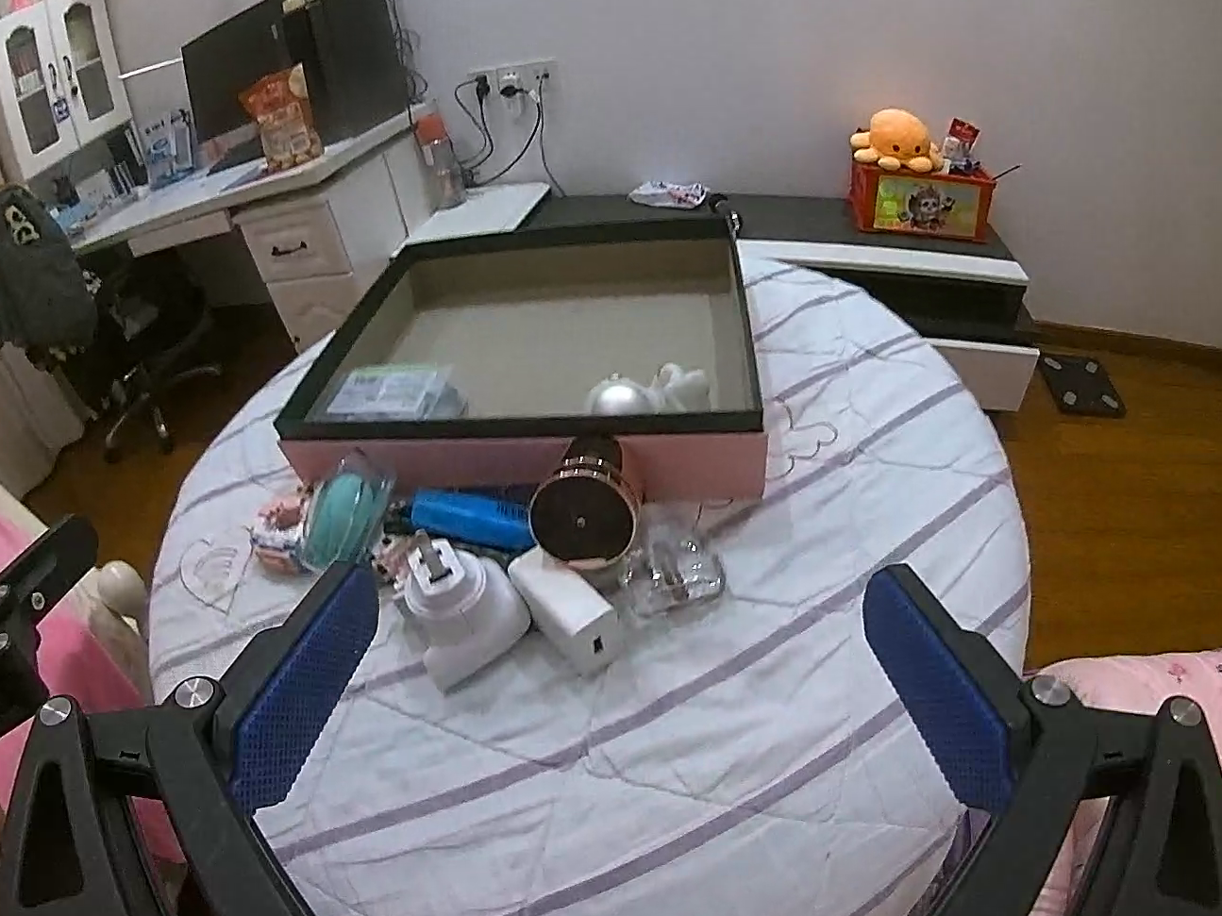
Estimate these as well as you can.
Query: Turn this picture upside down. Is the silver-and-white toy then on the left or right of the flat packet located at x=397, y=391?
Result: Left.
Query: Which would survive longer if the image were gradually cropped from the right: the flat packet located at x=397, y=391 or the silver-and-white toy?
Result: The flat packet.
